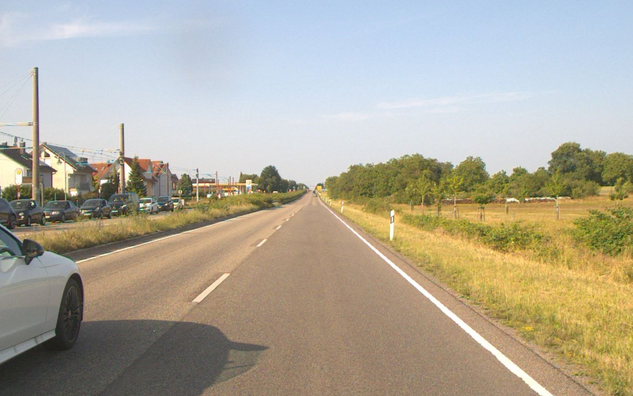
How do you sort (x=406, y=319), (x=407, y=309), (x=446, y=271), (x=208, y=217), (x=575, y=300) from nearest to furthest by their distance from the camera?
(x=406, y=319) → (x=407, y=309) → (x=575, y=300) → (x=446, y=271) → (x=208, y=217)

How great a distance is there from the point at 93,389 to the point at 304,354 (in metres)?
2.24

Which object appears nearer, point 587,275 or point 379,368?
point 379,368

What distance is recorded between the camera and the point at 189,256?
19983mm

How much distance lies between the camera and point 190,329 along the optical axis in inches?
348

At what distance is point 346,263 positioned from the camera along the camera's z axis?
61.2 feet

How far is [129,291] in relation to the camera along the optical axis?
12.4 metres

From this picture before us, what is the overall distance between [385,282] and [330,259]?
17.6 feet

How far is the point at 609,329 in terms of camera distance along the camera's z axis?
930 centimetres

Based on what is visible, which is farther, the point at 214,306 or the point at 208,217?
the point at 208,217

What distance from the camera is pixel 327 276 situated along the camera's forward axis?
50.3 ft

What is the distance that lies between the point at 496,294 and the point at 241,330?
5.26 metres

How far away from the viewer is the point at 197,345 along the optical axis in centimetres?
794

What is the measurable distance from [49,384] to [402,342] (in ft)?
12.2

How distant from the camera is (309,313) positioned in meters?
10.3

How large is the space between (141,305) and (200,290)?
6.54 feet

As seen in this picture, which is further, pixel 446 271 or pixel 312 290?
pixel 446 271

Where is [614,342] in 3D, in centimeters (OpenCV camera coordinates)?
(337, 156, 830)

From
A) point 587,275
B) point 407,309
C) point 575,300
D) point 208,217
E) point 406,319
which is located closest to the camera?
point 406,319

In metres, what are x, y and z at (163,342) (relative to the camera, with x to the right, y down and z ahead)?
(-1.67, 1.50, 8.09)

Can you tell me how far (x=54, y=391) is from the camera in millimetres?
6040

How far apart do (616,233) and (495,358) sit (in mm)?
20188

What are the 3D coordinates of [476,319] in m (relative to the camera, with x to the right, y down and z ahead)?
(2.17, 1.57, 9.94)
